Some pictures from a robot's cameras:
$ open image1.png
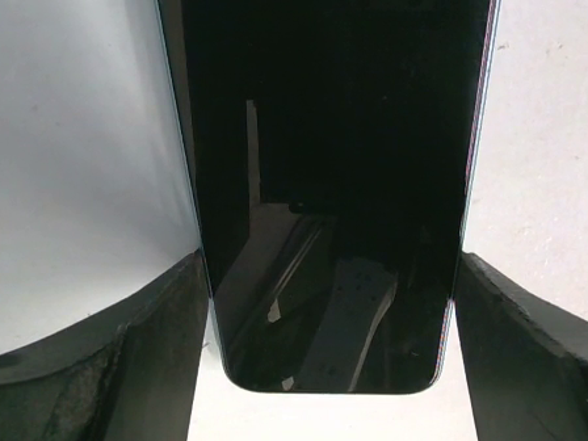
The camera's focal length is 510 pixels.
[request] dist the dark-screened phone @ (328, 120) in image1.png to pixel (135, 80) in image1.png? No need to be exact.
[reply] 2 inches
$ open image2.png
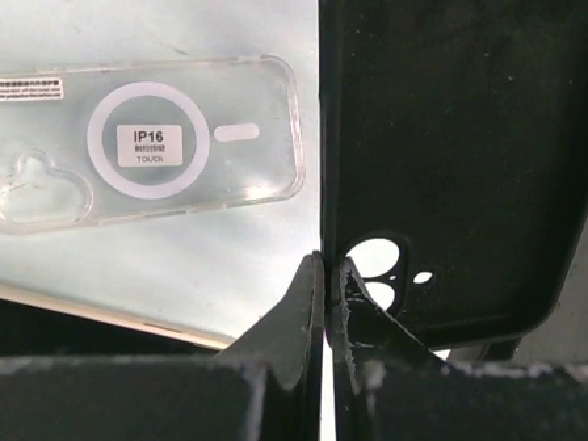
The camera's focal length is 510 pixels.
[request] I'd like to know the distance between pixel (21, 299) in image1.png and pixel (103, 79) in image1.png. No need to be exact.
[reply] 3 inches
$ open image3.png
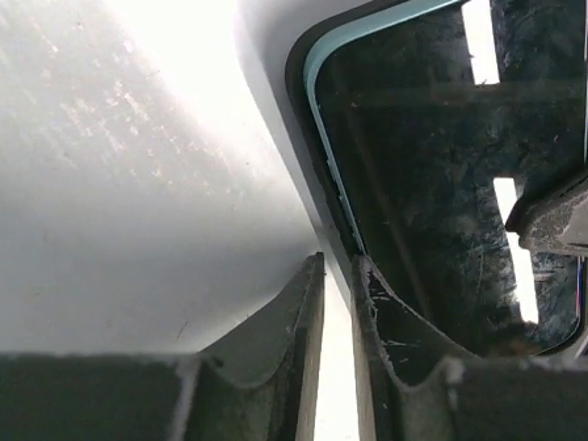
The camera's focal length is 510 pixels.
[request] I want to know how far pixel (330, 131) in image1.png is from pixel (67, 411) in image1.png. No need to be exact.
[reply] 3 inches
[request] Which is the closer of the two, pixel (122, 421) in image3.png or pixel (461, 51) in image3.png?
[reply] pixel (122, 421) in image3.png
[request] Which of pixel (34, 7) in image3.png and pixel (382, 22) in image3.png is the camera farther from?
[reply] pixel (382, 22) in image3.png
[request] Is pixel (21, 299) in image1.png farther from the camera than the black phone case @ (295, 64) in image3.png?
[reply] yes
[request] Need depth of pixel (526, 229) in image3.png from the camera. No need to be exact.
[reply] 6 inches
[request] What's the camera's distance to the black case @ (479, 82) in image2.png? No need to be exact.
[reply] 5 inches
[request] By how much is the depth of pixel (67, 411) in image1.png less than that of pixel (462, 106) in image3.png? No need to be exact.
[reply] 2 inches
